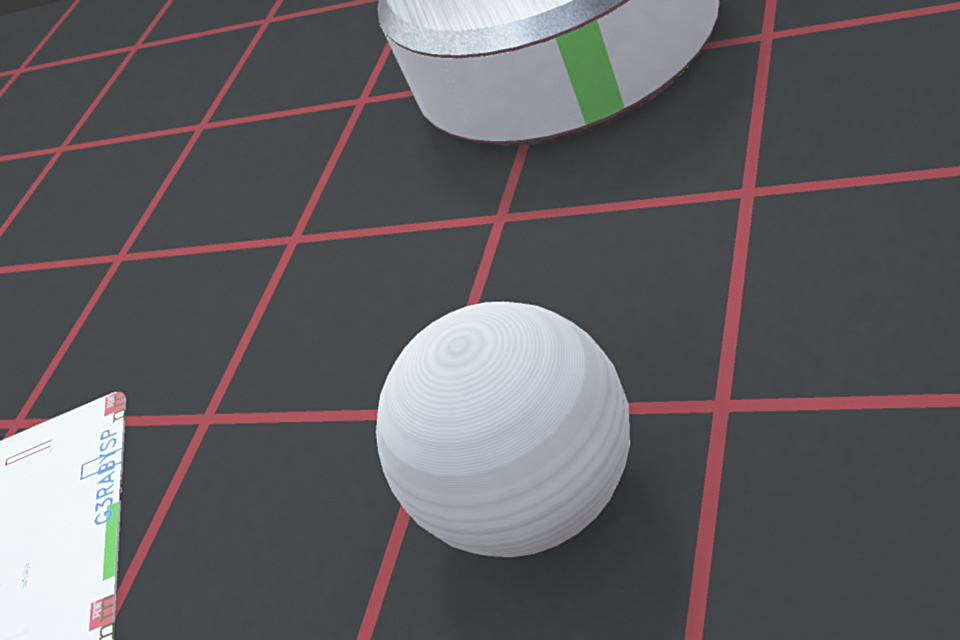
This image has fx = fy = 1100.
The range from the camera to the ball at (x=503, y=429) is 166 mm.
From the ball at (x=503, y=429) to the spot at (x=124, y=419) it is 128 mm.
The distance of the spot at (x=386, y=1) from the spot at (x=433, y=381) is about 144 mm.
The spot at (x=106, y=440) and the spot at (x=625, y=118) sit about 146 mm from each other.
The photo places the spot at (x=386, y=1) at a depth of 281 mm.
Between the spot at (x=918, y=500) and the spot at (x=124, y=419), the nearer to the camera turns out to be the spot at (x=918, y=500).
